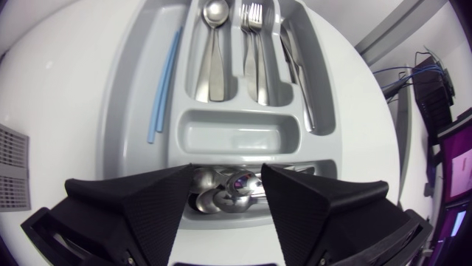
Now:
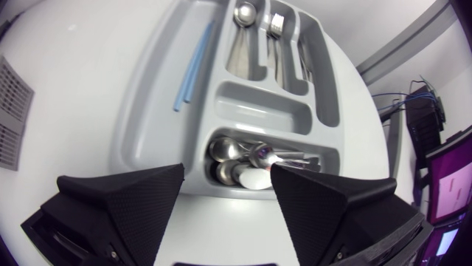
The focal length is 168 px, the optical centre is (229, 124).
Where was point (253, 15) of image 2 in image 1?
[225, 11]
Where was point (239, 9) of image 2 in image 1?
[208, 7]
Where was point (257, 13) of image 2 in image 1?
[229, 8]
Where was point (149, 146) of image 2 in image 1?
hidden
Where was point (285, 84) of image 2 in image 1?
[269, 89]
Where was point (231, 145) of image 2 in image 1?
[206, 176]
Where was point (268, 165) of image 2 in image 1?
[250, 191]
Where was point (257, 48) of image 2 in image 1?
[231, 53]
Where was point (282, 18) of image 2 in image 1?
[260, 6]
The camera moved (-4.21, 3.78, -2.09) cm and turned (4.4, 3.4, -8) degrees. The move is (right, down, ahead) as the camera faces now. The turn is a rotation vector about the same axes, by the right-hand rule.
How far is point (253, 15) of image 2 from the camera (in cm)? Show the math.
Match in image 1: (225, 11)
Lens distortion: too large to triangulate
Depth by eye ~ 27.3 cm
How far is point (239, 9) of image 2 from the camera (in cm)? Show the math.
Match in image 1: (208, 7)
Lens distortion: too large to triangulate
Depth by eye ~ 26.5 cm
